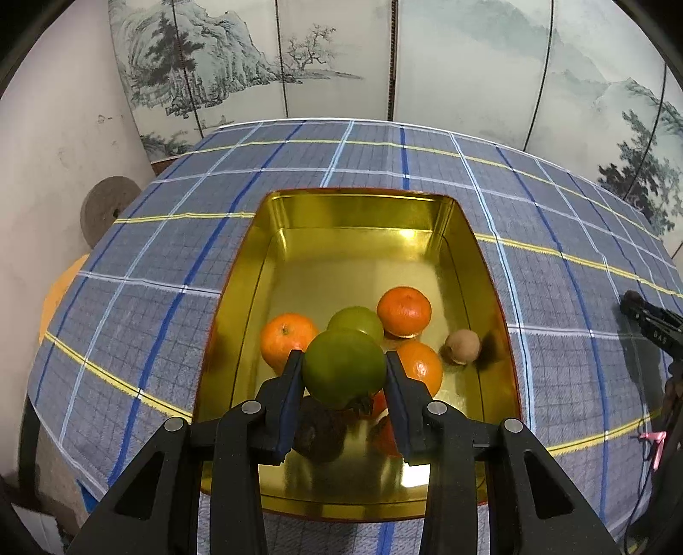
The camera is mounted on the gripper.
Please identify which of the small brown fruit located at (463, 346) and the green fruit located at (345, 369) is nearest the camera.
green fruit
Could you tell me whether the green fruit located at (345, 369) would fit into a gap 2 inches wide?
Yes
